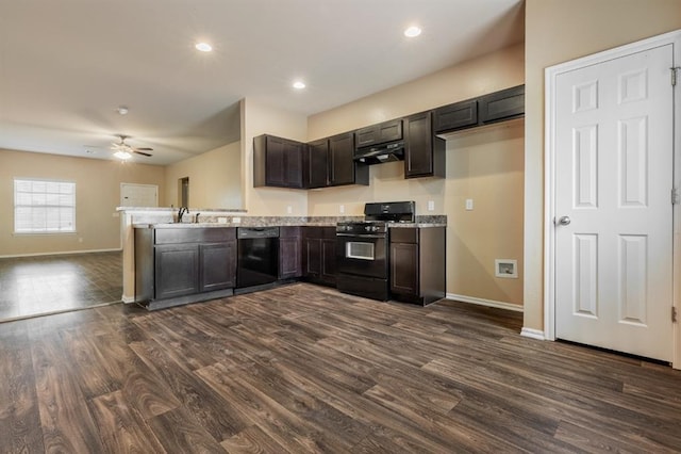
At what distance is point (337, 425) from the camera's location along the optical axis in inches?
56.9

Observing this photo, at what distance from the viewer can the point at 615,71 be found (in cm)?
218

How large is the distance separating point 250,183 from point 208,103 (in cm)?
153

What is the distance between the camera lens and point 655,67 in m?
2.04

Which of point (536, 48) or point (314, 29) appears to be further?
point (314, 29)

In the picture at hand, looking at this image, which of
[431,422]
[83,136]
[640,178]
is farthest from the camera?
[83,136]

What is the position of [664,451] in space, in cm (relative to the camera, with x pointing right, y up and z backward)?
(134, -93, -128)

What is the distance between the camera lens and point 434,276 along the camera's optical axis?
3.62m

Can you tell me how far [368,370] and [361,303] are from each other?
5.34 feet

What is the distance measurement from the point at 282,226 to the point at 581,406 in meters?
3.77

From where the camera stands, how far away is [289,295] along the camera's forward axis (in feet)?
13.1

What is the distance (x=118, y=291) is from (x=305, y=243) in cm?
263

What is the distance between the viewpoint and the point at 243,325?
2848 millimetres

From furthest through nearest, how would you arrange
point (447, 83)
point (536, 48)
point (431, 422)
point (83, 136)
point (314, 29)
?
point (83, 136)
point (447, 83)
point (314, 29)
point (536, 48)
point (431, 422)

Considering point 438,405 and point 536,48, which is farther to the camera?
point 536,48

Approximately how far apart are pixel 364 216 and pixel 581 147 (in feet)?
8.92

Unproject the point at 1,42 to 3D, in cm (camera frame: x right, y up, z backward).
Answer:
(-345, 188, -315)

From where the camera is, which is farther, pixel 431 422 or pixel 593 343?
pixel 593 343

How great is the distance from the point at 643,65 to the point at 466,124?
1.39m

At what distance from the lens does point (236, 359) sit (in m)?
2.14

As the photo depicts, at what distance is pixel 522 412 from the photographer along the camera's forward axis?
153cm

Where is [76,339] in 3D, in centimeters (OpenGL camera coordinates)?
(-215, -91, -251)

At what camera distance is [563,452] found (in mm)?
1272
